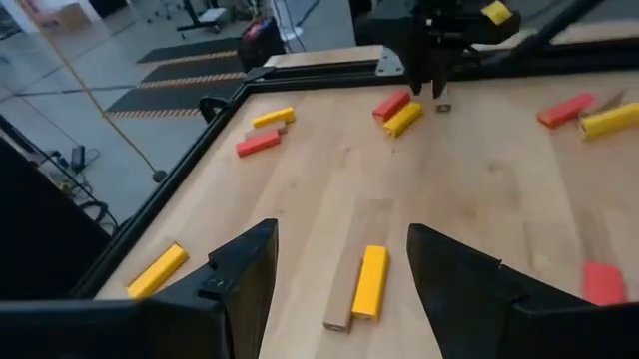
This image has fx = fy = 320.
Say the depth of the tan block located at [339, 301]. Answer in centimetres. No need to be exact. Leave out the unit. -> 31
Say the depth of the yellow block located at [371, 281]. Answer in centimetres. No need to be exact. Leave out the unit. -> 32
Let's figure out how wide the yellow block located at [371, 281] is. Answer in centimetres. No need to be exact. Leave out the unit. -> 3
